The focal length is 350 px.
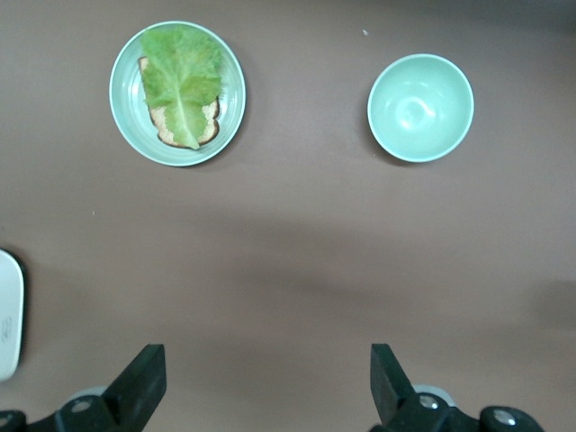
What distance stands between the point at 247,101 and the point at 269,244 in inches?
8.51

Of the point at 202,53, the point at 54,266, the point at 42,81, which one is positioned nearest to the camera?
the point at 202,53

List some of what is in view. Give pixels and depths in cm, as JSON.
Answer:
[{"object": "lettuce plate", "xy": [177, 93], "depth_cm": 48.0}, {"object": "green bowl", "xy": [420, 107], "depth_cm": 48.2}]

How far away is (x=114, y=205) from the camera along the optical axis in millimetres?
549

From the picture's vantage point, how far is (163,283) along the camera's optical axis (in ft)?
1.846

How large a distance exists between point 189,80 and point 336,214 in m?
0.282

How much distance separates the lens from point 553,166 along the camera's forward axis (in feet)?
1.626

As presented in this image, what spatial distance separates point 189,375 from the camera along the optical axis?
0.585 m

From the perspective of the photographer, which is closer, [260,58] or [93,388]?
[260,58]

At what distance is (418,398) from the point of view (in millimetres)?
106

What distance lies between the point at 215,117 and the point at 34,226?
351 mm

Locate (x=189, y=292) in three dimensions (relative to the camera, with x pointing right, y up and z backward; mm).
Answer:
(-164, -118, -562)

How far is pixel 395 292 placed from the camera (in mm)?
539

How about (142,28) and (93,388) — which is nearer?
(142,28)

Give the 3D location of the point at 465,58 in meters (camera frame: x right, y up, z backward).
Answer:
(0.244, 0.224, -0.482)

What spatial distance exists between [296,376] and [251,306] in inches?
5.52

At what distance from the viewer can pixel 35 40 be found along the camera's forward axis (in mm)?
518

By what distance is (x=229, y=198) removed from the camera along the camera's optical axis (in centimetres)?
53.5
